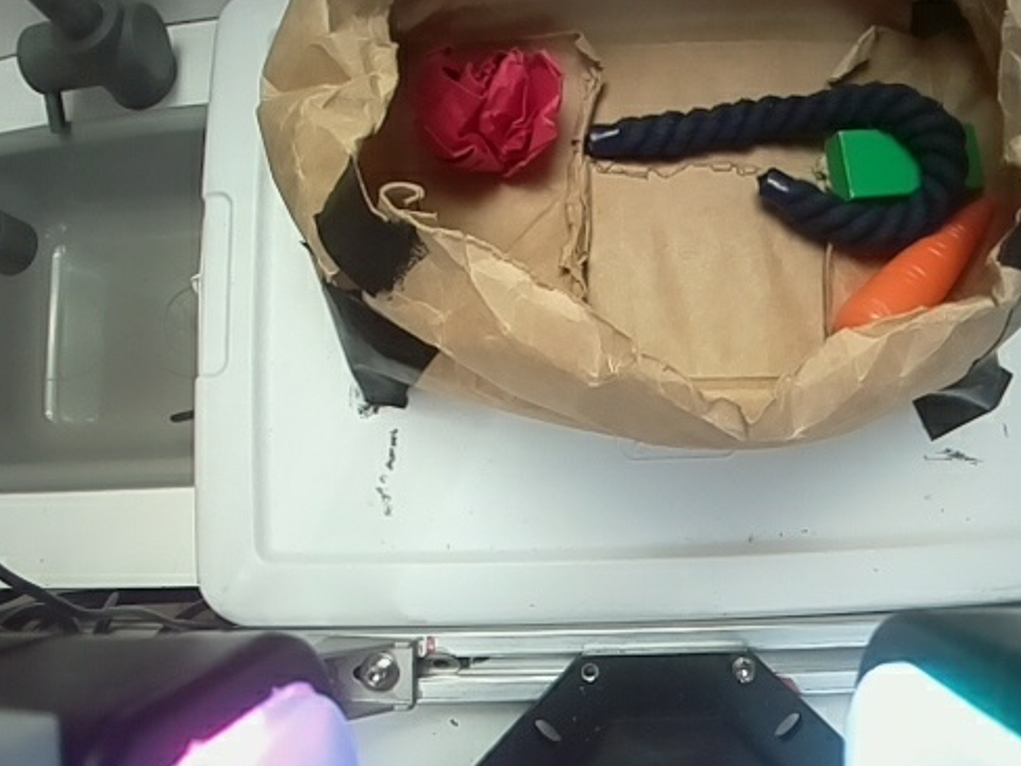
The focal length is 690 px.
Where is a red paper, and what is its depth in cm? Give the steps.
Position in the image: (490, 105)
Edge pixels: (413, 113), (557, 113)
Apparent size = 557 - 413 = 144 px
Actual size ≈ 5.6 cm
Distance = focal length × actual size / apparent size = 690 × 5.6 / 144 = 26.8 cm
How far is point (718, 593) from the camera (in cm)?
28.1
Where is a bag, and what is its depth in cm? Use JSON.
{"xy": [630, 371], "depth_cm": 16.2}
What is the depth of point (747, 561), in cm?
28.2
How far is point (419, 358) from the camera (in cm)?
20.9
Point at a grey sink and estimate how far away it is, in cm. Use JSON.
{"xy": [65, 296], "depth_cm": 38.7}
